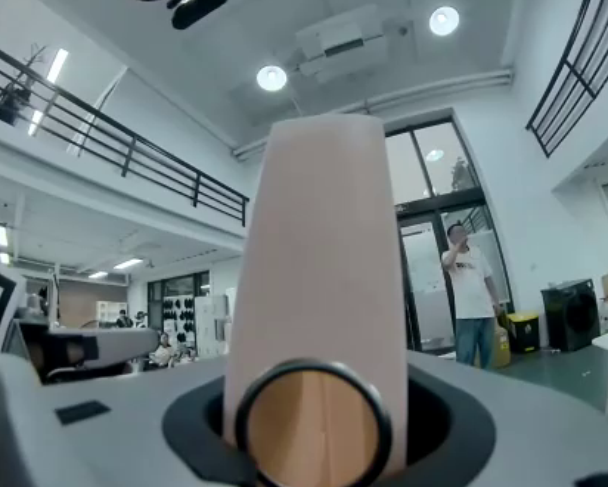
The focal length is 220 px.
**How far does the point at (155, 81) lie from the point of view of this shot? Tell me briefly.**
The estimated depth of the point at (155, 81) from the camera is 311.1 cm.

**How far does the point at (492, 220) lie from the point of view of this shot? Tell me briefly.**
The estimated depth of the point at (492, 220) from the camera is 293.7 cm.

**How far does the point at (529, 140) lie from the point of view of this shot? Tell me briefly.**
The estimated depth of the point at (529, 140) from the camera is 249.8 cm.

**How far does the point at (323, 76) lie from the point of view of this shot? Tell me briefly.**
The estimated depth of the point at (323, 76) from the camera is 348.4 cm.

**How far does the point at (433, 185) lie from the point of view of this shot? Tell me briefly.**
The estimated depth of the point at (433, 185) from the camera is 354.2 cm.

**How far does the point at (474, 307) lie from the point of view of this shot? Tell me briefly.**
The estimated depth of the point at (474, 307) from the camera is 182.3 cm.

